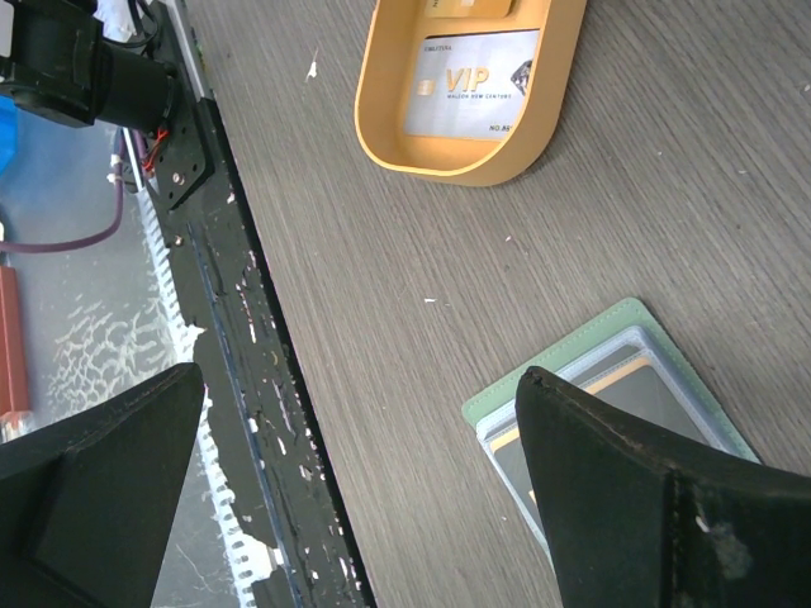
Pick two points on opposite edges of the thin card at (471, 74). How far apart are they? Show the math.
Physical size ≈ 5.5 cm
Endpoints: (467, 138), (474, 35)
Size in the image = √((474 - 467)² + (138 - 35)²) = 103 px
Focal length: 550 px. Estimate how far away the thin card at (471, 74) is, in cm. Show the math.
Depth = focal length × physical size / size in the image = 550 × 5.5 / 103 = 29.4 cm
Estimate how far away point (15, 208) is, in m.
0.752
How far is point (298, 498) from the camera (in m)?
0.379
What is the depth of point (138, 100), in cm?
45.3
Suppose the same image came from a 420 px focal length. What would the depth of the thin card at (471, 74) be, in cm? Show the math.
Depth = focal length × physical size / size in the image = 420 × 5.5 / 103 = 22.4 cm
